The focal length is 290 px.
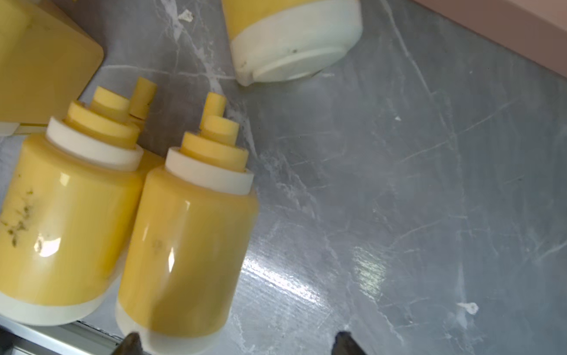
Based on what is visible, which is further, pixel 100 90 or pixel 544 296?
pixel 544 296

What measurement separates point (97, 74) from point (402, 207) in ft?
0.659

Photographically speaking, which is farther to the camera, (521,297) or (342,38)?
(521,297)

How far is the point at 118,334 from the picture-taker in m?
0.183

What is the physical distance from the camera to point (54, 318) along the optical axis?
0.094 metres

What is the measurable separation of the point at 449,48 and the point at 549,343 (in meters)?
0.194

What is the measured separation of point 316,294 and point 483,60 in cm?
16.3

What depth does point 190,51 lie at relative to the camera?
0.165 metres

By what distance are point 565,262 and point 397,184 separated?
0.393 ft

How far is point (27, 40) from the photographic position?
100 mm

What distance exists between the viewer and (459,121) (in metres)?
0.193

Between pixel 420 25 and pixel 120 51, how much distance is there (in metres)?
0.173

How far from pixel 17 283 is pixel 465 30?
0.243m

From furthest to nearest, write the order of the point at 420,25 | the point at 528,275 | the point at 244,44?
the point at 528,275
the point at 420,25
the point at 244,44

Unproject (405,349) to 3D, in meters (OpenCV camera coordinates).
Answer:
(0.080, 0.109, 0.212)

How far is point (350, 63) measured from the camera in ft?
0.586

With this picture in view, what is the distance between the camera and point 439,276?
207 mm

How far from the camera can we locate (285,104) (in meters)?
0.177

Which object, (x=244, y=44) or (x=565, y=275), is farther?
(x=565, y=275)

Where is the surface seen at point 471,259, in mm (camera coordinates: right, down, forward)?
(118, 49, 208)

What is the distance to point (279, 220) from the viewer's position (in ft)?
0.612

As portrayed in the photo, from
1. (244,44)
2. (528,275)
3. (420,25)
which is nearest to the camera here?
(244,44)

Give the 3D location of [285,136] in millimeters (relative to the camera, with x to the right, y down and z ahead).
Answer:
(0, -23, 180)
